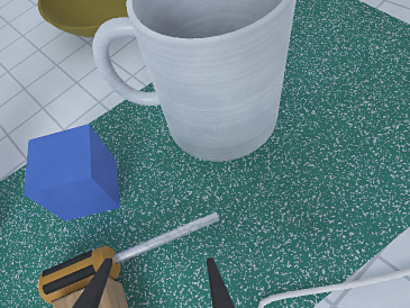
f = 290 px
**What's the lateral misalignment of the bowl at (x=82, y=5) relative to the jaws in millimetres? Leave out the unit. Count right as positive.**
-94

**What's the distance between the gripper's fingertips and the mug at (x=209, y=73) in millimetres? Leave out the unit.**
103

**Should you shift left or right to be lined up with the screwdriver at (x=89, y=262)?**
left

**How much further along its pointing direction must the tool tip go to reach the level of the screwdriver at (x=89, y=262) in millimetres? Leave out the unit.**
6

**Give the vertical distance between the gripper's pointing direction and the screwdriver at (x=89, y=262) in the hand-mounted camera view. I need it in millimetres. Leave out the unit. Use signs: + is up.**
-4

